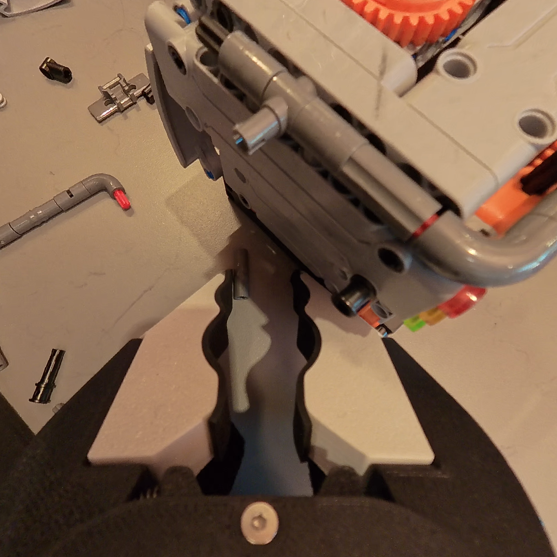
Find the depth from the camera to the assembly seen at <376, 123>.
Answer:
5.5 centimetres
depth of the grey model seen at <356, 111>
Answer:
5.6 centimetres
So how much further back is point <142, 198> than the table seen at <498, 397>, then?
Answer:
2.7 centimetres
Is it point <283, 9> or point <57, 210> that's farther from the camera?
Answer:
point <57, 210>
